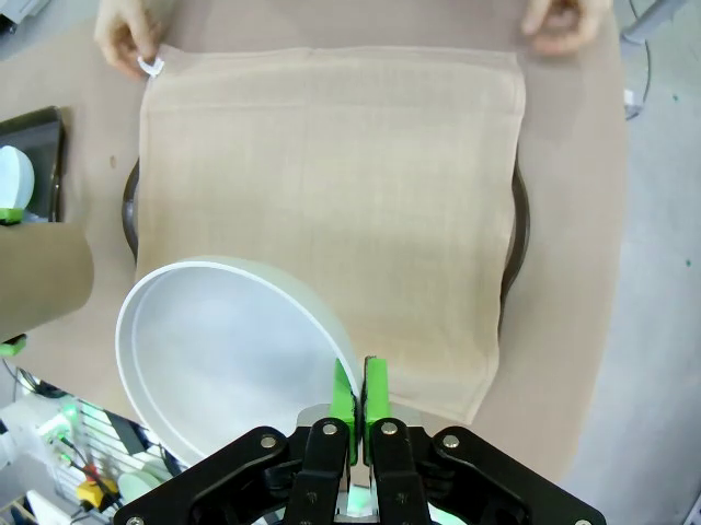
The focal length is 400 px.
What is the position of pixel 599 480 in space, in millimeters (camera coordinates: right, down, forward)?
(1010, 857, 1232)

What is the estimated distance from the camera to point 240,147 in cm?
38.6

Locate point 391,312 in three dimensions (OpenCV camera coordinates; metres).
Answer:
(0.038, 0.040, 0.376)

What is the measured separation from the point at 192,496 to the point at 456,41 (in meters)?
0.407

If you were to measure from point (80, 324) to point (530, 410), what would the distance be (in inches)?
23.45

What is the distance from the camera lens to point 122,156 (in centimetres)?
42.9

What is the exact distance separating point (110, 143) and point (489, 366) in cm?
51.4

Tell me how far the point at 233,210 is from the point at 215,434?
27.2 cm

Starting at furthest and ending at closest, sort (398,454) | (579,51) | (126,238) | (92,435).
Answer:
(92,435), (126,238), (579,51), (398,454)

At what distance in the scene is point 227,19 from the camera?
14.94 inches

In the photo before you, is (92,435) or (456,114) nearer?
(456,114)

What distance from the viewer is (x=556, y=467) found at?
37.4 centimetres

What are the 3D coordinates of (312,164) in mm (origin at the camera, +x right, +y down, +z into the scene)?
(-38, -103, 375)

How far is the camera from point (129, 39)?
0.365 metres

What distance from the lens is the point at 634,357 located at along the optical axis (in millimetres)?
1154

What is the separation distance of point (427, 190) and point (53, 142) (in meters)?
0.535

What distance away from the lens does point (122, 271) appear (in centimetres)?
44.9

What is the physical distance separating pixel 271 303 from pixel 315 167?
25.0cm

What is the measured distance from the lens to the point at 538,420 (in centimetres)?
37.2

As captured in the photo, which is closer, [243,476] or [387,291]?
[243,476]

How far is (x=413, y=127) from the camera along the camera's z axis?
1.152 ft

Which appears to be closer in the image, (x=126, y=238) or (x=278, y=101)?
(x=278, y=101)

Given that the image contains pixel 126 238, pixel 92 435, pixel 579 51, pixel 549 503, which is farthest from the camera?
pixel 92 435
